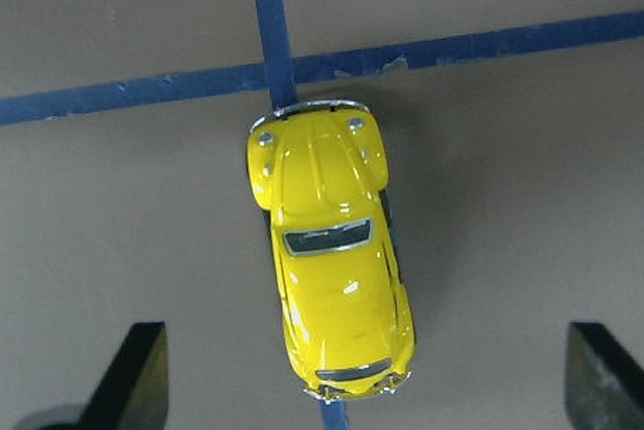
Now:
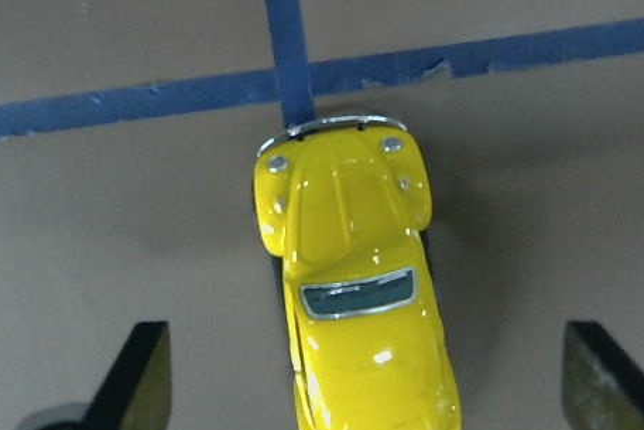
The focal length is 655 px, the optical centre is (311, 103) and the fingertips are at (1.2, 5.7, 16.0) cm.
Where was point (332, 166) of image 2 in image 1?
[308, 140]
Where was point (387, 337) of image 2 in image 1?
[350, 269]
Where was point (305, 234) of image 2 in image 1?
[287, 192]
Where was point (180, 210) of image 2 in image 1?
[189, 174]
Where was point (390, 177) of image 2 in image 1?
[354, 149]
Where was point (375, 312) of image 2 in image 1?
[340, 250]
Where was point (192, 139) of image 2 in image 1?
[198, 119]
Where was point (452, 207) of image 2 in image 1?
[407, 169]
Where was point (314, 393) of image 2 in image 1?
[295, 315]
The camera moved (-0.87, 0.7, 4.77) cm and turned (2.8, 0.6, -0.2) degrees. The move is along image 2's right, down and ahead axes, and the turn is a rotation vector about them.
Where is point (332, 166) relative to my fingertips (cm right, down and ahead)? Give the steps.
Same point in image 1: (308, 140)
Lens distortion: small
Without the rotation = (308, 140) rotated by (-2.8, -0.6, 0.2) degrees = (301, 172)
Shift in x = 301 − 332 = -31 px
Pixels from centre = 301 − 311 = -10 px
Depth = (focal length × move right − pixels from centre × move ahead) ÷ shift = (655 × (-0.87) − (-10) × 4.77) ÷ (-31) = (-569.85 − (-47.7)) ÷ (-31) = -522.15 ÷ (-31) = 16.8 cm
Right of the camera = (x − centre x) × depth ÷ focal length = (332 − 311) × 16.8 ÷ 655 = 0.5 cm
Down from the camera = (y − centre y) × depth ÷ focal length = (166 − 103) × 16.8 ÷ 655 = 1.6 cm
From the fingertips = (right, down, depth) − fingertips = (0.5, 1.6, 16.8) − (1.2, 5.7, 16.0) = (-0.7, -4.1, 0.8) cm
Between the fingers? no
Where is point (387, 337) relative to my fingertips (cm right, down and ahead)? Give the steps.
Same point in image 1: (350, 269)
Lens distortion: small
Without the rotation = (350, 269) rotated by (-2.8, -0.6, 0.2) degrees = (343, 304)
Shift in x = 343 − 387 = -44 px
Pixels from centre = 343 − 311 = 32 px
Depth = (focal length × move right − pixels from centre × move ahead) ÷ shift = (655 × (-0.87) − 32 × 4.77) ÷ (-44) = (-569.85 − 152.64) ÷ (-44) = -722.49 ÷ (-44) = 16.4 cm
Right of the camera = (x − centre x) × depth ÷ focal length = (387 − 311) × 16.4 ÷ 655 = 1.9 cm
Down from the camera = (y − centre y) × depth ÷ focal length = (337 − 103) × 16.4 ÷ 655 = 5.9 cm
From the fingertips = (right, down, depth) − fingertips = (1.9, 5.9, 16.4) − (1.2, 5.7, 16.0) = (0.7, 0.2, 0.4) cm
Between the fingers? yes
